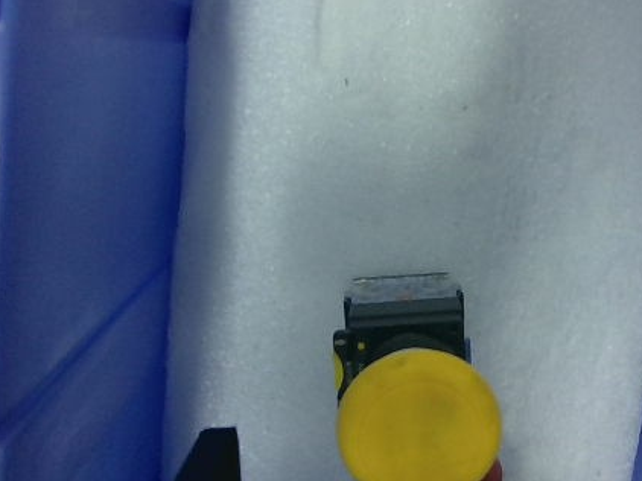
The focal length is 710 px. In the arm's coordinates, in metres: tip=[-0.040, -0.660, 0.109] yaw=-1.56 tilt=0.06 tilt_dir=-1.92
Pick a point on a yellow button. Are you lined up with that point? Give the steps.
Yellow button: pixel (419, 425)
Going straight down, the gripper lands at: (441, 442)
Gap right in the image: about -0.005 m
Gap up in the image: about 0.004 m
Image right, in the arm's axes = (cos(yaw), sin(yaw)) = (cos(-1.56), sin(-1.56)) = (0.011, -1.000)
Image up, in the arm's axes = (-sin(yaw), cos(yaw)) = (1.000, 0.011)
Move = gap right * image right + gap up * image up = -0.005 * (0.011, -1.000) + 0.004 * (1.000, 0.011) = (0.004, 0.005) m
Target = tip + move = (-0.040, -0.660) + (0.004, 0.005) = (-0.036, -0.655) m
Distance to move = sqrt(0.004^2 + 0.005^2) = 0.006 m
Lined up (within 0.02 m)? 0.006 < 0.02, so yes
